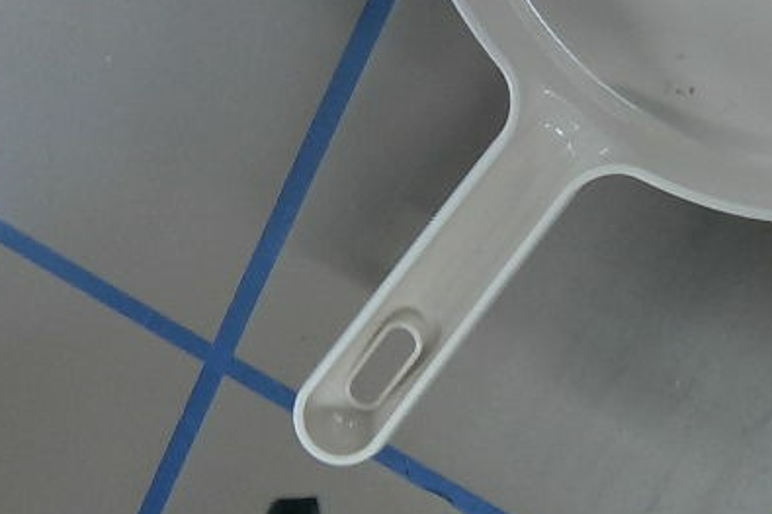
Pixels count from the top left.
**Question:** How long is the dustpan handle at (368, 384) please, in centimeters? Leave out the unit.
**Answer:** 13.7

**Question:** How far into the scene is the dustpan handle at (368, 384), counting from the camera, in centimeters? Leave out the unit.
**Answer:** 29.3

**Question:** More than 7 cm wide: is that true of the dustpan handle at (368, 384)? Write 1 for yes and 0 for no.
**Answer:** 0

